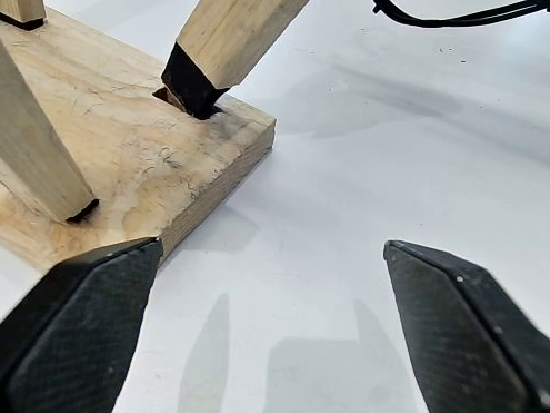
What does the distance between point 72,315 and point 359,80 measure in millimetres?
293

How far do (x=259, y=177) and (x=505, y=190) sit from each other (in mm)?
175

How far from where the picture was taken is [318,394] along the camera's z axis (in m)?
0.141

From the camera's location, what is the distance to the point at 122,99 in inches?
8.11

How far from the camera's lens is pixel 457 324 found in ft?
0.200

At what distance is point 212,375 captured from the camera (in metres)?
0.139

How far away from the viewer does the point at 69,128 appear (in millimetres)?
186

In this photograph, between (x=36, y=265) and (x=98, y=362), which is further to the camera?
(x=36, y=265)

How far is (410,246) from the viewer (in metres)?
0.090

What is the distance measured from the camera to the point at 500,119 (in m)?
0.293

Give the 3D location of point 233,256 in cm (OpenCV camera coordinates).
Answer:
(-2.2, 2.7, 17.7)

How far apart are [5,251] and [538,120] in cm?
39.7

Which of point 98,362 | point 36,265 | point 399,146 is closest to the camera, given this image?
point 98,362

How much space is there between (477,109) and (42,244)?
1.082ft

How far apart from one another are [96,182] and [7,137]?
0.187ft

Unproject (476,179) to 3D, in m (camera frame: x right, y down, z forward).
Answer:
(0.144, -0.019, 0.241)

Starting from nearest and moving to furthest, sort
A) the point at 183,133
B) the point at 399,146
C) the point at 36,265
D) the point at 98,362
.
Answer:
the point at 98,362, the point at 36,265, the point at 183,133, the point at 399,146

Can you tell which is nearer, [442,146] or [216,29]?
[216,29]

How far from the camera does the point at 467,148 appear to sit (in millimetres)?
262

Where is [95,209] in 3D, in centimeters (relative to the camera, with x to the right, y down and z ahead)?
(-8.2, 0.2, 15.7)

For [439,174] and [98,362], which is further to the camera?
[439,174]

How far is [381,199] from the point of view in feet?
0.716

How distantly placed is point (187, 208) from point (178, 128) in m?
0.056
